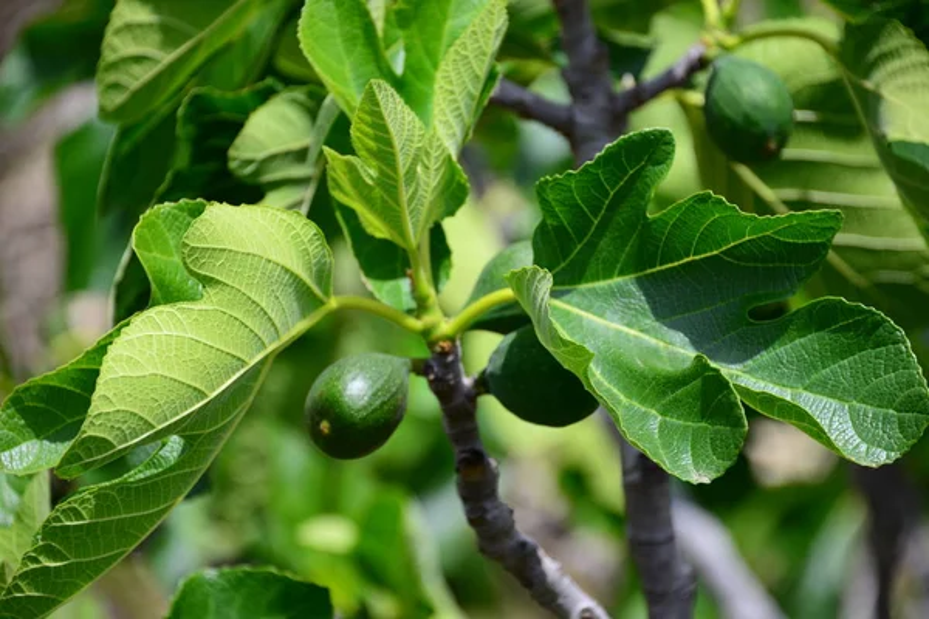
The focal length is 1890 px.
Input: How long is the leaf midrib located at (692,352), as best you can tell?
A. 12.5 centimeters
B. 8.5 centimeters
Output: A
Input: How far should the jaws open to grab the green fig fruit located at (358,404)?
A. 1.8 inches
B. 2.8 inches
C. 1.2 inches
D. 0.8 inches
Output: C
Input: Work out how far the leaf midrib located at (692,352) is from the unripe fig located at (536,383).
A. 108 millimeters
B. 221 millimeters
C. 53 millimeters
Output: C
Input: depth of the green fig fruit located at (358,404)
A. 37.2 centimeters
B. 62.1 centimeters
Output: B
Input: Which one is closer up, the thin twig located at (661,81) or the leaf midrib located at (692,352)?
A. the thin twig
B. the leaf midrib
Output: B
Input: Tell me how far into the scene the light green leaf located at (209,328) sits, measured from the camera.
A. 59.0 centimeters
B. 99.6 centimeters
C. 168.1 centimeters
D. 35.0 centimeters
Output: A
